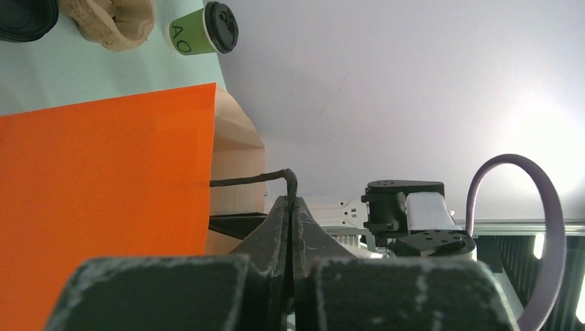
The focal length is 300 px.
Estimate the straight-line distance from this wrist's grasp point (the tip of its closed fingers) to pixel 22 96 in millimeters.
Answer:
371

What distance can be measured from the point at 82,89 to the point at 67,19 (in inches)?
3.58

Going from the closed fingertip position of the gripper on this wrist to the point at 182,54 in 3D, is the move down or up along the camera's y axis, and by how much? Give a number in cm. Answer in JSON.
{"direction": "up", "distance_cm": 24.6}

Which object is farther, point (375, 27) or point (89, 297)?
point (375, 27)

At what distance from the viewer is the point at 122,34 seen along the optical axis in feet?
1.321

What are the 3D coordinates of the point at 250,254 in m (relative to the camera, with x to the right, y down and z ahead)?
(-0.012, 0.023, 0.078)

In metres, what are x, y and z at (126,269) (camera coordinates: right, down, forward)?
(-0.018, 0.011, 0.032)

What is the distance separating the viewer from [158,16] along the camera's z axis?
545 mm

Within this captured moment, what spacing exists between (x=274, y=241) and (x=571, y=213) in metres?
0.975

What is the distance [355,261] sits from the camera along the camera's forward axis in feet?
0.108

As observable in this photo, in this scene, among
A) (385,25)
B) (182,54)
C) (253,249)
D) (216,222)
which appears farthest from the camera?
(385,25)

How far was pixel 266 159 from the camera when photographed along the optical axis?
0.907 m

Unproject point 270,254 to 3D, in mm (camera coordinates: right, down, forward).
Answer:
(-6, 23, 76)

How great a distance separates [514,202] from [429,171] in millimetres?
233

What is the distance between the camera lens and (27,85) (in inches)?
13.31

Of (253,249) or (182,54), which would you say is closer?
(253,249)

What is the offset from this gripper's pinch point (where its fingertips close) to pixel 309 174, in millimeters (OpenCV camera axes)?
(47, 7, 742)

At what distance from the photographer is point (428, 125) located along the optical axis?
0.743 metres

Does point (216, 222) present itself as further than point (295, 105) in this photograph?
No

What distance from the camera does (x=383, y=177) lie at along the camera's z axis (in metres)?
0.835

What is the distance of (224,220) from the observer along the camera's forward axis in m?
0.225

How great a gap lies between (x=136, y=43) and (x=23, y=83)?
137 millimetres

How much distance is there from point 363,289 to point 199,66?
27.81 inches

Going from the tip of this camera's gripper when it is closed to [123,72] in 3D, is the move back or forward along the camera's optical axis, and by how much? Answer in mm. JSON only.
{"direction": "forward", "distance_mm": 314}

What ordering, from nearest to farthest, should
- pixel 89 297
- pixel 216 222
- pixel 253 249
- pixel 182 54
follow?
pixel 89 297
pixel 253 249
pixel 216 222
pixel 182 54

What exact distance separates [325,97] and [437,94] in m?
0.271

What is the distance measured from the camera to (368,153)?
0.816 meters
